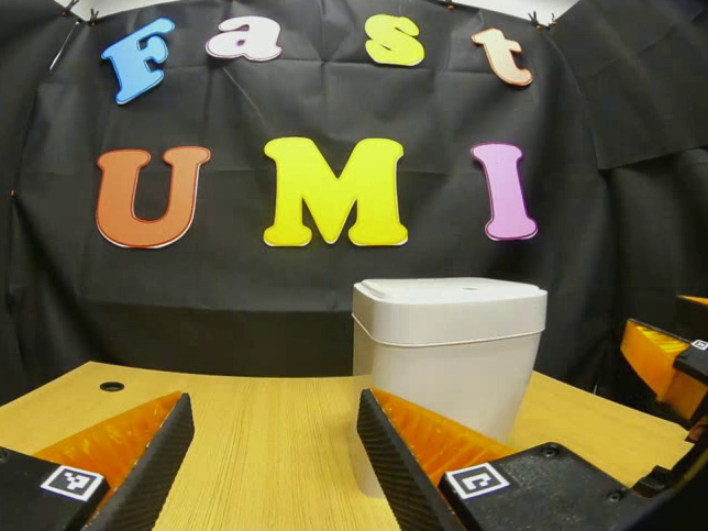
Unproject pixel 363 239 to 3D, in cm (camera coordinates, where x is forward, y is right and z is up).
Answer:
(80.0, 2.2, 6.8)

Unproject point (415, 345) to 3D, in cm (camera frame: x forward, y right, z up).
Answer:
(28.1, 5.2, -7.4)

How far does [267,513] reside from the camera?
27.0 cm

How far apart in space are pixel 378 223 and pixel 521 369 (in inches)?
21.95

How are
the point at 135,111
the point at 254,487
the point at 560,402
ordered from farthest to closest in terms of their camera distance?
the point at 135,111, the point at 560,402, the point at 254,487

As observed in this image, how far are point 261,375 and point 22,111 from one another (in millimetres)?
1002

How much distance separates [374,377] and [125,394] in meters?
0.47

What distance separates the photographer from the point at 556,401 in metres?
0.56

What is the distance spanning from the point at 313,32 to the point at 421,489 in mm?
1112

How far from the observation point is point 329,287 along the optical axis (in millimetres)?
757

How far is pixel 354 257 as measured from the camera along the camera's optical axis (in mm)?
785

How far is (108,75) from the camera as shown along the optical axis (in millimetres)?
664

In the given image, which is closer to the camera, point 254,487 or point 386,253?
point 254,487

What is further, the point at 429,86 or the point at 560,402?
the point at 429,86

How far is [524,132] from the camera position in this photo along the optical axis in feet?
2.86

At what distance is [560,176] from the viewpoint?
0.87 m

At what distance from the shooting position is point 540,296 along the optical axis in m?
0.30
